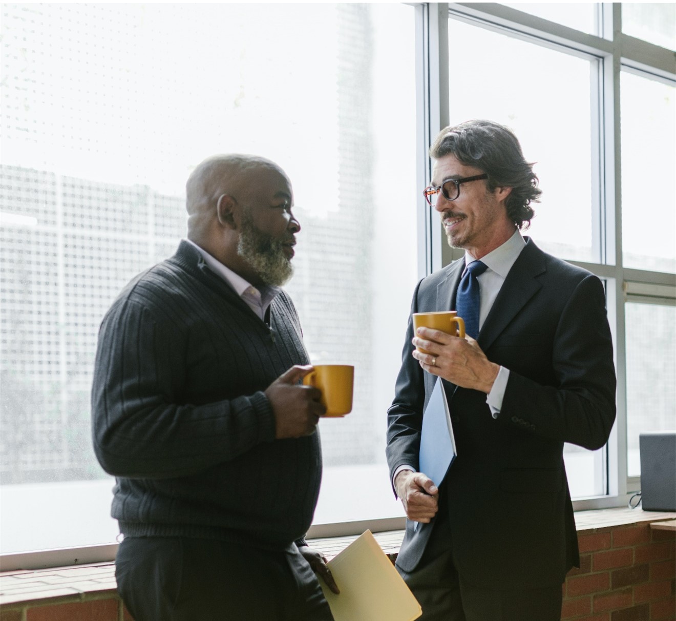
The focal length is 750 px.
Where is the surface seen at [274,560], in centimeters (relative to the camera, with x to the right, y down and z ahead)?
(-12, 48, 144)

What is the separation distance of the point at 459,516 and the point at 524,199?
84 centimetres

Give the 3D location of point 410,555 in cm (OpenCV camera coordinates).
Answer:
(18, 60, 185)

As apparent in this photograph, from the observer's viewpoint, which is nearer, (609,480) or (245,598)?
(245,598)

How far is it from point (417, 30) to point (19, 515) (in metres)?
2.36

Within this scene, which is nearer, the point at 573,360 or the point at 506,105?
the point at 573,360

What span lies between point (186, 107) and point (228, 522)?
5.10 ft

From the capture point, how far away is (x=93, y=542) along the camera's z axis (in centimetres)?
223

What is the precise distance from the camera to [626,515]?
11.1ft

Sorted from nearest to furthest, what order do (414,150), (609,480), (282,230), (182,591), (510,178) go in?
(182,591) → (282,230) → (510,178) → (414,150) → (609,480)

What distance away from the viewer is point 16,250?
6.98ft

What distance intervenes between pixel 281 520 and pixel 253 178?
0.67 m

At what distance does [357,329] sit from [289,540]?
1455 mm

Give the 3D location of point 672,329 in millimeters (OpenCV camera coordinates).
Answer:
(1800, 103, 4066)

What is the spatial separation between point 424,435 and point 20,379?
1.14 meters

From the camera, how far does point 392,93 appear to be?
3033mm

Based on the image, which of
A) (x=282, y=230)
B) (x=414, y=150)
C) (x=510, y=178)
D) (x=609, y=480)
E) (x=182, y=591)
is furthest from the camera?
(x=609, y=480)

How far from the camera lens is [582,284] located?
1.81m

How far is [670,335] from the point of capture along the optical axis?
13.3ft

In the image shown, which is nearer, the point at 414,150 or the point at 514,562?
the point at 514,562

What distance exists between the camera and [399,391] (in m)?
2.05

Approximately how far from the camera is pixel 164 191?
2.42 metres

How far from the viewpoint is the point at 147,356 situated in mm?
1292
